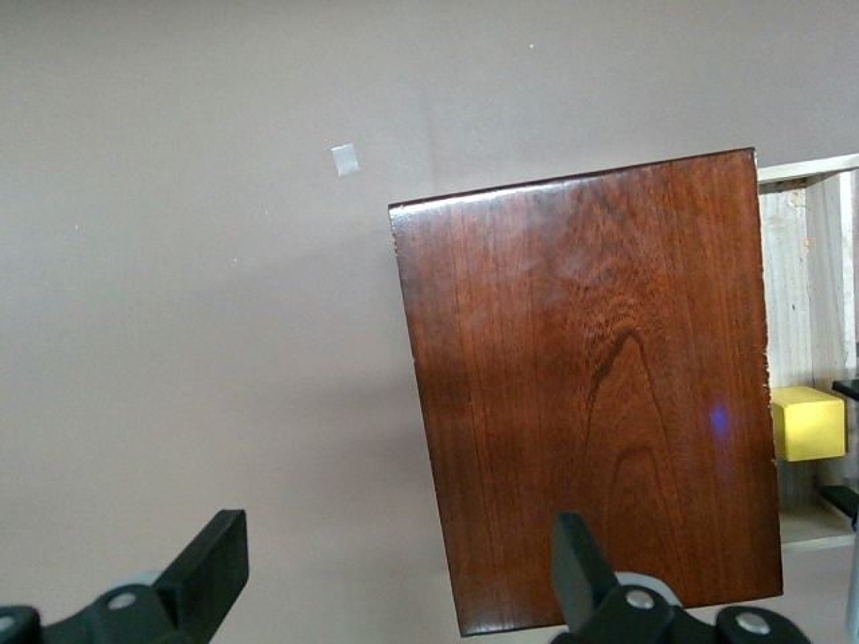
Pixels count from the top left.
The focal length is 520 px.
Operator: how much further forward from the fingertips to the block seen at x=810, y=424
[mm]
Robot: about 253 millimeters
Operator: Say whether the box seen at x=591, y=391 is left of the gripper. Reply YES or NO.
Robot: NO
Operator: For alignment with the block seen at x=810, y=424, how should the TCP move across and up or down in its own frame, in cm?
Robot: right: 31.6 centimeters, down: 3.9 centimeters
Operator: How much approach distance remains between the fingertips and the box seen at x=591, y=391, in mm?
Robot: about 216 millimeters
